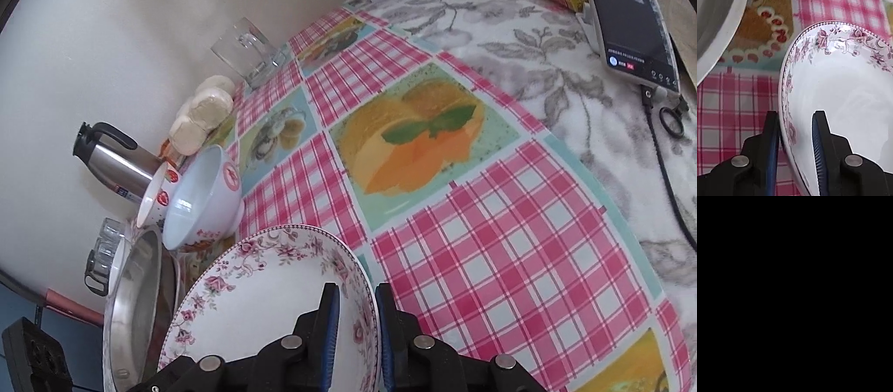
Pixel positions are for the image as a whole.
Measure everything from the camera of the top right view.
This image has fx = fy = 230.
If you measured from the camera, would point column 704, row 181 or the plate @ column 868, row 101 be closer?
point column 704, row 181
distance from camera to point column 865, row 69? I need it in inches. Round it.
8
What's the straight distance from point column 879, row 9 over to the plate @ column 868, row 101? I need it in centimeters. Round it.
14
